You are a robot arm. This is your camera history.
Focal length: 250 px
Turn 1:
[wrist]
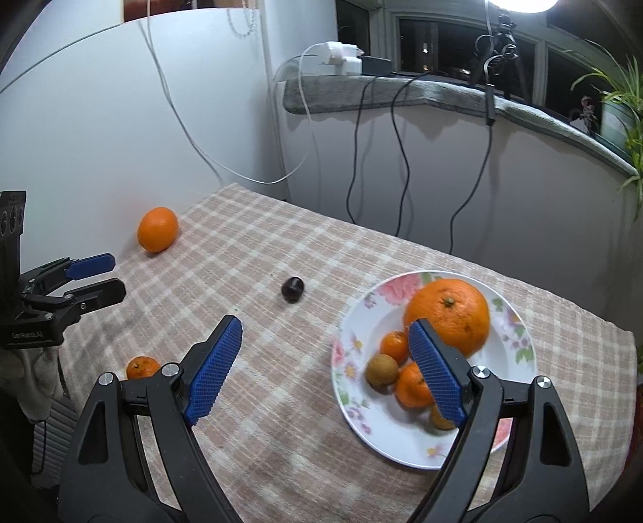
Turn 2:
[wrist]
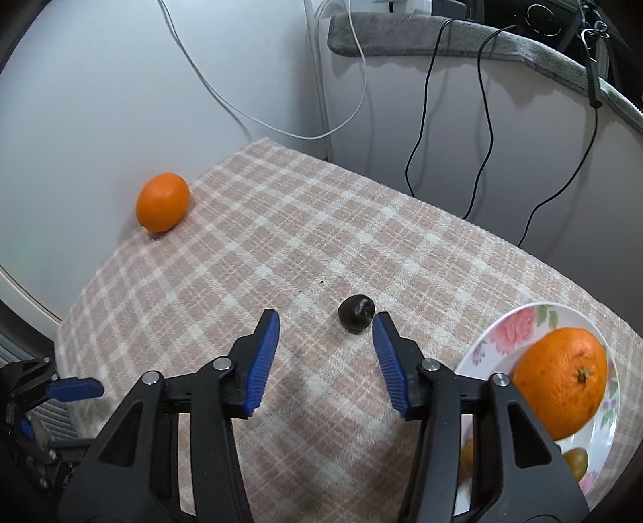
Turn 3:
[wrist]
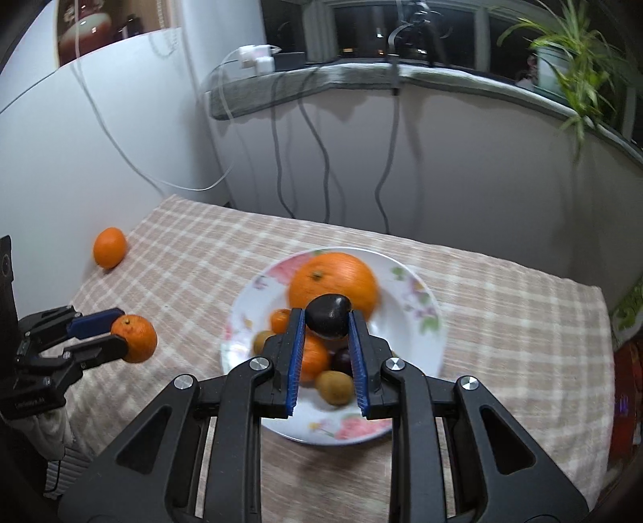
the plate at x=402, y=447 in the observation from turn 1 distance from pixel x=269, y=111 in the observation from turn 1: 0.62 meters
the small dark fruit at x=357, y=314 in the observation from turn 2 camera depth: 0.15 meters
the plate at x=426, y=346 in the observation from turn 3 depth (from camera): 0.17 meters
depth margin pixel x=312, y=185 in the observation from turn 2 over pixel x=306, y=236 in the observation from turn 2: 0.05 meters
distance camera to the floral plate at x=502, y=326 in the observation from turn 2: 0.12 meters
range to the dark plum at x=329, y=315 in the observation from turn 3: 0.12 meters
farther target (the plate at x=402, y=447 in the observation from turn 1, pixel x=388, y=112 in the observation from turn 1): Pixel x=388, y=112 in the observation from turn 1
